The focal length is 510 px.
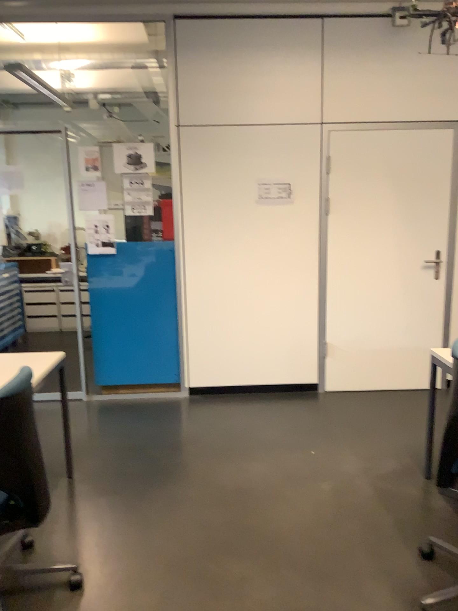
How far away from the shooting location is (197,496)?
2635 millimetres

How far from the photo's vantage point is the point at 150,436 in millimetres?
3354

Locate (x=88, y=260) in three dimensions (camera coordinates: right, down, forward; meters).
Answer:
(-1.09, -0.34, 3.92)

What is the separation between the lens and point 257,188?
12.6 ft

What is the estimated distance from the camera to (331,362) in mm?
4109

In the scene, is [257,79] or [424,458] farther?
[257,79]

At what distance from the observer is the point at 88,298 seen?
13.1 ft

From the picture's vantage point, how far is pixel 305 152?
3.80 m

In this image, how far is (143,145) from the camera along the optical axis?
12.5ft

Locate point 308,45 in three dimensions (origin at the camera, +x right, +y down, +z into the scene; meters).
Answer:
(0.56, -1.86, 3.65)

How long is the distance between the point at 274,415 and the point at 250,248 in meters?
1.27

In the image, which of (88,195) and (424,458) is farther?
(88,195)

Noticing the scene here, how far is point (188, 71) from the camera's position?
3.66 metres

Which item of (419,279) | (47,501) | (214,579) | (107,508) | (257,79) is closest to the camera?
(47,501)

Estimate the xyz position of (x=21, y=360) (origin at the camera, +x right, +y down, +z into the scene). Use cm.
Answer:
(-97, 26, 236)

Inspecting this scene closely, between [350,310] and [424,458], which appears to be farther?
[350,310]

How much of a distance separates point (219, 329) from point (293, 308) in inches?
24.0

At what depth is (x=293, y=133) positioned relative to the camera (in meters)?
3.77

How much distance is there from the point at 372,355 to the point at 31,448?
2980 millimetres

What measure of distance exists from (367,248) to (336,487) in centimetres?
195

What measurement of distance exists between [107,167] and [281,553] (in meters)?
2.87

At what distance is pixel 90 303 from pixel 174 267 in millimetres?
717

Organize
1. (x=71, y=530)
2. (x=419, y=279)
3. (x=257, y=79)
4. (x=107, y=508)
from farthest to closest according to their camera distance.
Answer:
(x=419, y=279) > (x=257, y=79) > (x=107, y=508) > (x=71, y=530)
